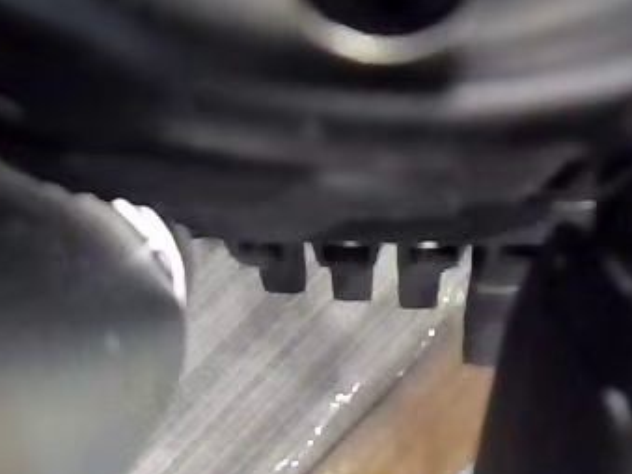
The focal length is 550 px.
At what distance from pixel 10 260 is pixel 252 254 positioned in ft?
0.131

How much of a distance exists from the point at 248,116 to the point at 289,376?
74.7 cm

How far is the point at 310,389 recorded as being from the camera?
2.563 feet

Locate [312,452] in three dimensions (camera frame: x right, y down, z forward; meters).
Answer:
(-0.007, 0.306, 0.759)

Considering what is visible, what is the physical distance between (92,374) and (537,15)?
0.344ft

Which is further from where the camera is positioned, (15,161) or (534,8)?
(15,161)

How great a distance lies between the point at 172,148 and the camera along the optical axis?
0.186 ft

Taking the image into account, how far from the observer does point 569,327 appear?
0.173ft

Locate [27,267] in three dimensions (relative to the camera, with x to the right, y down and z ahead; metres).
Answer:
(-0.048, 0.006, 0.100)

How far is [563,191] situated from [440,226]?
0.018 metres

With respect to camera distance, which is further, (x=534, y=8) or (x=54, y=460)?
(x=54, y=460)

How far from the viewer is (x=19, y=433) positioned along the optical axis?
0.209 feet

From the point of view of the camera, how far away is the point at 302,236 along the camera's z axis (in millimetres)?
83

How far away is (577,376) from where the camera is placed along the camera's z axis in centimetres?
5.0

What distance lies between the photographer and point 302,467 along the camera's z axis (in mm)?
746

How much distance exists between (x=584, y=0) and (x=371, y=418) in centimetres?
73.2

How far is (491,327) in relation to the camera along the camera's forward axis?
10.9cm

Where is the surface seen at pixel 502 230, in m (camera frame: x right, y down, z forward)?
(0.023, -0.001, 0.068)

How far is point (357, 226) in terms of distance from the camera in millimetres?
74

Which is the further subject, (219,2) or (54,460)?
(54,460)
